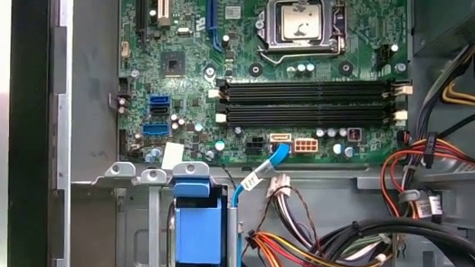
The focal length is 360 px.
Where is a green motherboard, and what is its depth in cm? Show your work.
Pixel: (247, 58)
Edges: (119, 64), (407, 64)
Apparent size = 407 − 119 = 288 px
True size ≈ 24.7 cm
Depth = focal length × true size / apparent size = 360 × 24.7 / 288 = 30.9 cm
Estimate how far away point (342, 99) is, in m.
0.30
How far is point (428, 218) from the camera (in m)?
0.26
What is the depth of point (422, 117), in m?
0.29
